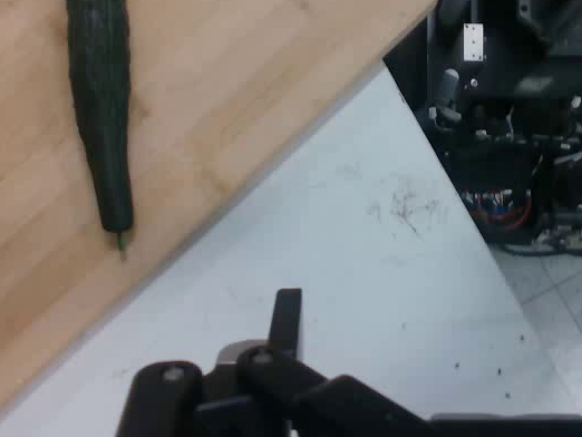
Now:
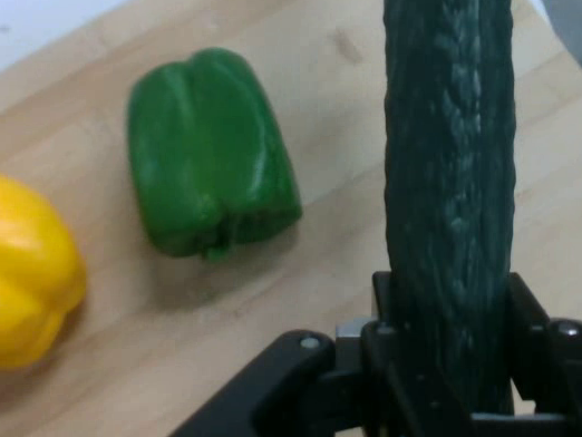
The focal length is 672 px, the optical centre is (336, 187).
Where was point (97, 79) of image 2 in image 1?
out of view
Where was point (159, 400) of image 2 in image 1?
out of view
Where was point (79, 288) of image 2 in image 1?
out of view
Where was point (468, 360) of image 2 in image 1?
out of view
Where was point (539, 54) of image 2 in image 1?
out of view
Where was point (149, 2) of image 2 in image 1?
out of view
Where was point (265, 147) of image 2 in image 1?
out of view
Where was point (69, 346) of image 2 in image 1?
out of view
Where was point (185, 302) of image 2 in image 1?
out of view
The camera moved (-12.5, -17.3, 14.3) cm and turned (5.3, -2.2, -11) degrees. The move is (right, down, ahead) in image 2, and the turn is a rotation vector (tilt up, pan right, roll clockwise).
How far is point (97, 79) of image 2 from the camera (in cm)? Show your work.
Match in image 1: out of view, so can't triangulate
Depth ≈ 33.7 cm
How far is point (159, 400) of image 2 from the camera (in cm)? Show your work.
Match in image 1: out of view, so can't triangulate
Depth ≈ 30.5 cm
